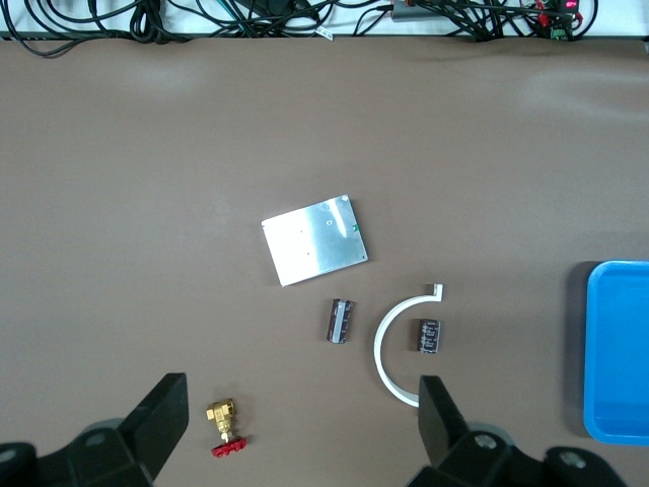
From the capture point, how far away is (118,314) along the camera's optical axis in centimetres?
61.3

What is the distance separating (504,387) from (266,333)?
37.2cm

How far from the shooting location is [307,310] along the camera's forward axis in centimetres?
60.4

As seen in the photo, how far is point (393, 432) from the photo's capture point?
0.60 m

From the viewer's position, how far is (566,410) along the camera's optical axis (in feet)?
1.93

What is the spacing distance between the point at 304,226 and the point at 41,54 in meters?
0.51

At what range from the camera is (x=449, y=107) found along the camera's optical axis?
1.962ft

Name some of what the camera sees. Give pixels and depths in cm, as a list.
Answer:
- brass valve [224, 424]: 58.5 cm

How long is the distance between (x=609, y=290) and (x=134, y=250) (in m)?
0.73

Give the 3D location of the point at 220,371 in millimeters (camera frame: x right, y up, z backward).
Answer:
(-166, -192, -608)

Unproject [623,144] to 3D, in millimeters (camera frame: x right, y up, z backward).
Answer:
(446, 156, -588)

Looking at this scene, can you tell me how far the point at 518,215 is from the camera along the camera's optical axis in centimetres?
59.3

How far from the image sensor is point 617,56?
59.1 cm

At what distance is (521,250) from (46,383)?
2.520 ft

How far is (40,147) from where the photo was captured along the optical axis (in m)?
0.62
